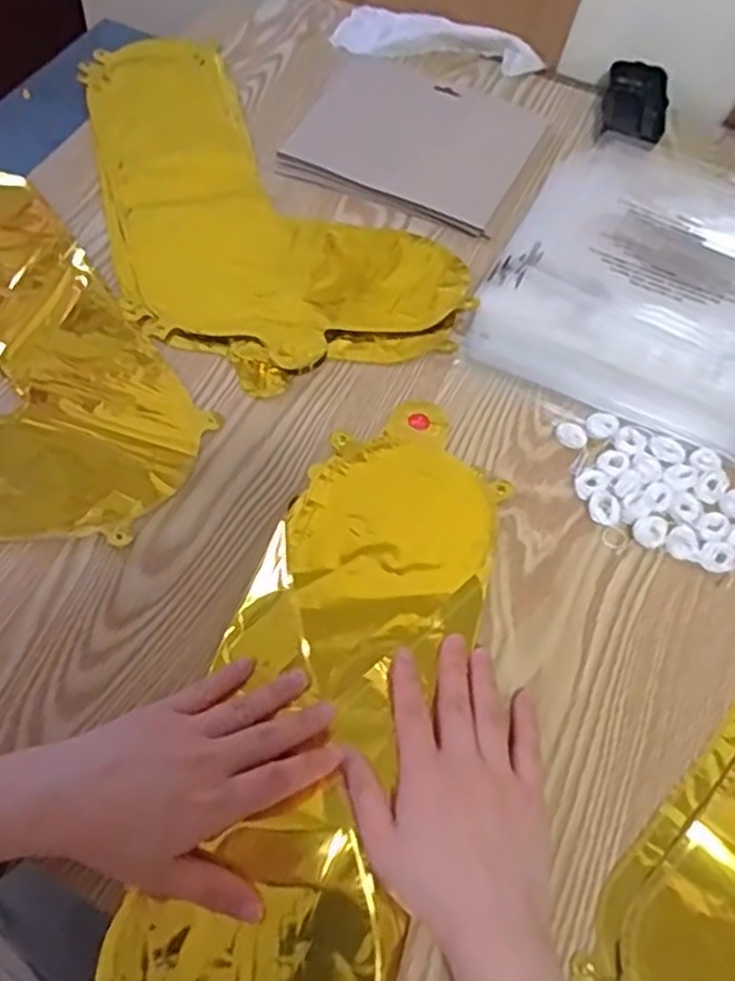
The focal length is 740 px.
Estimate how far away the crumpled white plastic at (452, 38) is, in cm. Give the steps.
Opposite edges: (332, 32), (545, 63)
Physical size: about 20.5 cm
Apparent size = sqrt((545 - 332)^2 + (63 - 32)^2) = 215 px
Depth = focal length * physical size / apparent size = 740 * 20.5 / 215 = 70.6 cm
